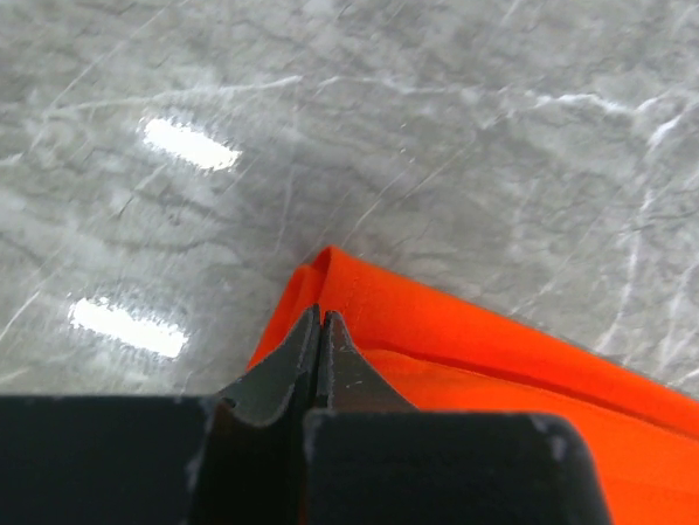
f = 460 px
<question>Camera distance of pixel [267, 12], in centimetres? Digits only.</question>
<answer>17.2</answer>
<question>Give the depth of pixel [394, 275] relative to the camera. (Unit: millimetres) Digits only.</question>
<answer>199</answer>
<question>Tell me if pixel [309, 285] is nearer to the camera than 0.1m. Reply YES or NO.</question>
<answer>NO</answer>
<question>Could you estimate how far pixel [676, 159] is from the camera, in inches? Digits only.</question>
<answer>8.7</answer>
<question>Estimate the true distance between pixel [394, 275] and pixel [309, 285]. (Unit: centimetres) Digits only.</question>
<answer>3.7</answer>
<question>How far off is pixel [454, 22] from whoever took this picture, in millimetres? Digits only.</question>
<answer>188</answer>
